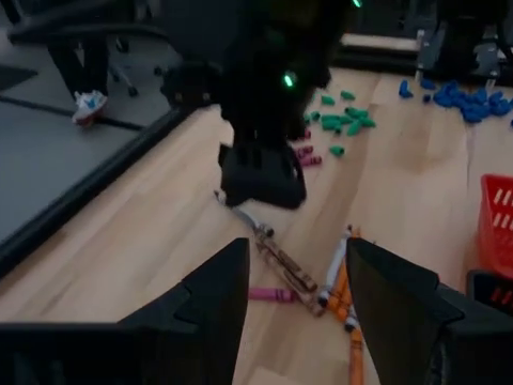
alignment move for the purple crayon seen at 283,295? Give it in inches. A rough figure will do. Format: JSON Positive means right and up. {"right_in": 0, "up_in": -5}
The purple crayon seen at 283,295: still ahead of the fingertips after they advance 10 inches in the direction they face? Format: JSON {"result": false}
